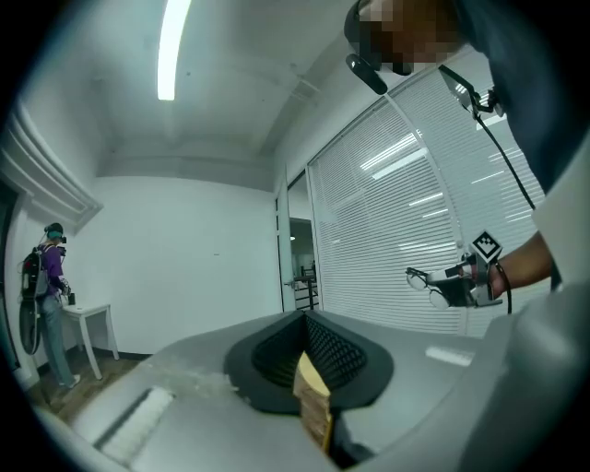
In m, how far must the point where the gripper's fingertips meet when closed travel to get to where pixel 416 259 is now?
0.89

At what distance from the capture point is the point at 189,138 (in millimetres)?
1743

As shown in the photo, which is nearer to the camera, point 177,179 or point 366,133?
point 366,133

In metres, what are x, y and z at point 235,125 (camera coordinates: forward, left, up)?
(1.795, 1.004, 1.809)

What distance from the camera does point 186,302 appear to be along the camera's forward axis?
4.418ft

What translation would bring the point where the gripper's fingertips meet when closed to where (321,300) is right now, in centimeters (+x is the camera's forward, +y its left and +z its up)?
(116.5, -22.4, -56.2)

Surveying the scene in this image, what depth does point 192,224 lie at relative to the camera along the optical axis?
1591mm

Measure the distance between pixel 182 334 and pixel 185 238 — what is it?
122.0 centimetres

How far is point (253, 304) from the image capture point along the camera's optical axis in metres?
1.79

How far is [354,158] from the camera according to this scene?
1044 millimetres

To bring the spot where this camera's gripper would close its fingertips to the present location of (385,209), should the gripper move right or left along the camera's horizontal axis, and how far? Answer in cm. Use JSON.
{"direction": "right", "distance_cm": 59.4}

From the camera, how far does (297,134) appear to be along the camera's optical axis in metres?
1.76

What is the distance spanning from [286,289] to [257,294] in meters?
0.50

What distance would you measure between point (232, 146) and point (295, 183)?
1552 mm

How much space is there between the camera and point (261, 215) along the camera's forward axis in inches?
84.26

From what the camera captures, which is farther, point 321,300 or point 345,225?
point 321,300

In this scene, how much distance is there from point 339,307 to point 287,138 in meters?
2.47

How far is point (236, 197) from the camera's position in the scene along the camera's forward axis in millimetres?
1991

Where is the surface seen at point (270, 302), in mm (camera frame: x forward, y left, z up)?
(1908, 393, -968)

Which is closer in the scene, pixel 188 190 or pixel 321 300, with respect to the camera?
pixel 321 300

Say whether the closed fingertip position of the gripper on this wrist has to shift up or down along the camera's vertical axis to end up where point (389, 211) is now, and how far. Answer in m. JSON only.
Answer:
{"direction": "up", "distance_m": 0.223}

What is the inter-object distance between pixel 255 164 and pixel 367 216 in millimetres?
2289

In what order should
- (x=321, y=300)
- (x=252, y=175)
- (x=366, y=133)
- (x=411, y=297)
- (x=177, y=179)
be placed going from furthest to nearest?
(x=252, y=175) → (x=177, y=179) → (x=321, y=300) → (x=366, y=133) → (x=411, y=297)

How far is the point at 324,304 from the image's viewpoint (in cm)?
123.7

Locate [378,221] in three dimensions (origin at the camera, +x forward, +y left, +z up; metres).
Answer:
(0.891, -0.567, 0.107)

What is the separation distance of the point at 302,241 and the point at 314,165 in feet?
6.58

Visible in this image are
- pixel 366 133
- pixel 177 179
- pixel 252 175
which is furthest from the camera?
pixel 252 175
